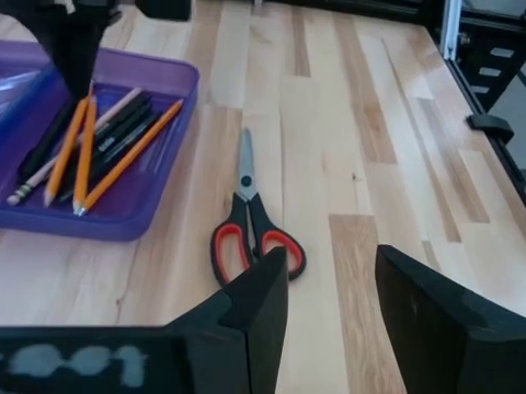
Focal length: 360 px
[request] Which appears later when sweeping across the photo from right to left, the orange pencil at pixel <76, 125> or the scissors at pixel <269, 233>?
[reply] The orange pencil
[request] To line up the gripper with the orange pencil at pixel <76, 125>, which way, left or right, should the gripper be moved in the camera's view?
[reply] Left
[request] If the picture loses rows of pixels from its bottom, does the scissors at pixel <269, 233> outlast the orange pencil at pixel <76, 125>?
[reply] No
